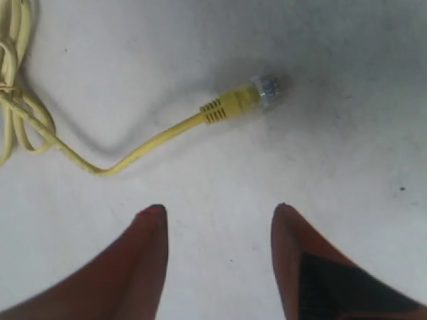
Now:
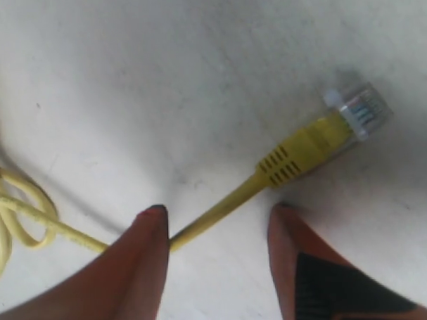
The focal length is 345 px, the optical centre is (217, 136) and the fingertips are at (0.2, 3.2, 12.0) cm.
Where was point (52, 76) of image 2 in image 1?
[82, 31]
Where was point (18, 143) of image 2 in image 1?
[41, 76]
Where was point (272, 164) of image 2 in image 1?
[210, 108]
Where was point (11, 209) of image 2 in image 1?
[22, 117]
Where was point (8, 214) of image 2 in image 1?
[18, 121]
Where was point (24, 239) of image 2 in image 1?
[25, 144]
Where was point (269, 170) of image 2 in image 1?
[207, 112]
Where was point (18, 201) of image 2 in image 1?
[29, 114]
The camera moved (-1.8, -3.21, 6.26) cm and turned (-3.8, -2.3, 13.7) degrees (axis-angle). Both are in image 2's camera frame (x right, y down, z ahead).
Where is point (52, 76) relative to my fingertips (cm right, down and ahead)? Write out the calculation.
In image 1: (82, 31)
Lens distortion: small
Without the rotation = (82, 31) rotated by (3.8, 2.3, -13.7) degrees = (72, 41)
Shift in y = 41 - 76 = -35 px
Pixels from centre = 41 - 136 = -95 px
Depth = (focal length · move down - pixels from centre · move ahead) / shift = (345 · (-3.21) - (-95) · 6.26) / (-35) = (-1107.45 - (-594.7)) / (-35) = -512.75 / (-35) = 14.7 cm
Right of the camera = (x - centre x) · depth / focal length = (52 - 217) · 14.7 / 345 = -7.0 cm
Down from the camera = (y - centre y) · depth / focal length = (76 - 136) · 14.7 / 345 = -2.6 cm
From the fingertips = (right, down, depth) - fingertips = (-7.0, -2.6, 14.7) - (0.2, 3.2, 12.0) = (-7.2, -5.8, 2.7) cm
Between the fingers? no
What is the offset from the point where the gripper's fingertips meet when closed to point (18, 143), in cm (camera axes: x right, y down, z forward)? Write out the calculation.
In image 1: (41, 76)
Lens distortion: small
Without the rotation = (41, 76) rotated by (3.8, 2.3, -13.7) degrees = (45, 95)
Shift in y = 95 - 143 = -48 px
Pixels from centre = 95 - 136 = -41 px
Depth = (focal length · move down - pixels from centre · move ahead) / shift = (345 · (-3.21) - (-41) · 6.26) / (-48) = (-1107.45 - (-256.66)) / (-48) = -850.79 / (-48) = 17.7 cm
Right of the camera ≈ -10.0 cm
Down from the camera ≈ 0.4 cm
From the fingertips = (right, down, depth) - fingertips = (-10.0, 0.4, 17.7) - (0.2, 3.2, 12.0) = (-10.2, -2.8, 5.7) cm
Between the fingers? no
